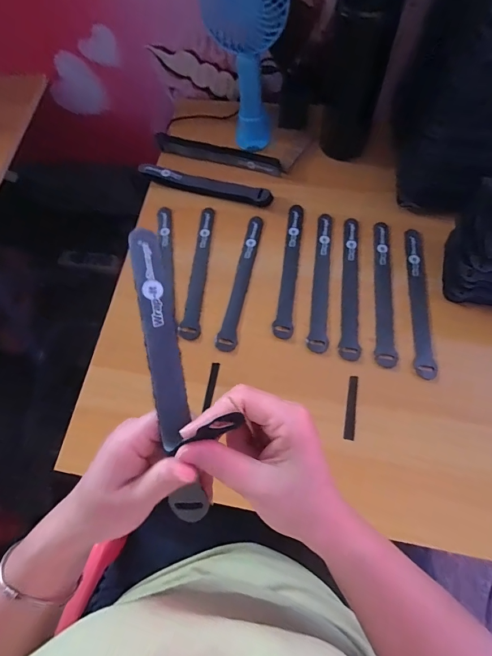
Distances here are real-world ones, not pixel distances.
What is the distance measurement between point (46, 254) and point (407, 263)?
0.938 metres

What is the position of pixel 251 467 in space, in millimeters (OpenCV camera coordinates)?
(4, 83, 208)

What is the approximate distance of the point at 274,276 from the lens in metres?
0.465

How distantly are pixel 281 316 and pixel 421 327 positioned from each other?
168 millimetres

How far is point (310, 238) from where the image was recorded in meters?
0.485

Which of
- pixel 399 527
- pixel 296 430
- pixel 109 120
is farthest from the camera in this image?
pixel 109 120

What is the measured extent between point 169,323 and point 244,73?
444 mm

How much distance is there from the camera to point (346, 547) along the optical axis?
8.68 inches

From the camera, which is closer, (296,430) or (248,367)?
(296,430)

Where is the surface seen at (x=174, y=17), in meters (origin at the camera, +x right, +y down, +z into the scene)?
(-0.187, -0.810, 0.922)

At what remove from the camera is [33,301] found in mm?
995

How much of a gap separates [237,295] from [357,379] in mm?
180

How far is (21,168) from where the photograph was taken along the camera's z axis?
2.764 ft

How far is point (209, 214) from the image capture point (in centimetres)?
50.9

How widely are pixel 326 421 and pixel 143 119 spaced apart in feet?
3.303

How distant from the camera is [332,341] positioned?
425 millimetres

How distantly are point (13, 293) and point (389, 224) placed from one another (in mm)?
937

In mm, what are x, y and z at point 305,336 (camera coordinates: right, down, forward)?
(72, 11, 431)

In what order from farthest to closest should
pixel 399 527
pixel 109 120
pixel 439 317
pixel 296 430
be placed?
pixel 109 120, pixel 439 317, pixel 399 527, pixel 296 430

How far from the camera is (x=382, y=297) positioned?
1.454ft

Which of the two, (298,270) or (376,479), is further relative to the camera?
(298,270)

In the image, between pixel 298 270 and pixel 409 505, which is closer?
pixel 409 505

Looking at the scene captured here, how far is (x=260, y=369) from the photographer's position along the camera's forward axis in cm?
42.4
